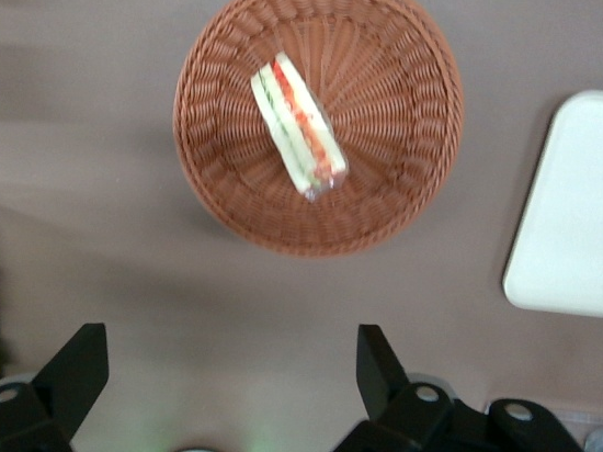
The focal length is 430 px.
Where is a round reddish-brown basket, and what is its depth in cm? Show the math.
Pixel: (372, 56)
Endpoints: (202, 34), (436, 190)
Size in the image = sqrt((436 - 202)^2 + (190 - 34)^2) = 281 px
Actual size ≈ 28.8 cm
Depth = focal length * actual size / size in the image = 430 * 28.8 / 281 = 44.1 cm
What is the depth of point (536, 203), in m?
0.502
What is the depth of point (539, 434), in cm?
8.8
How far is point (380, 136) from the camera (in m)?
0.476
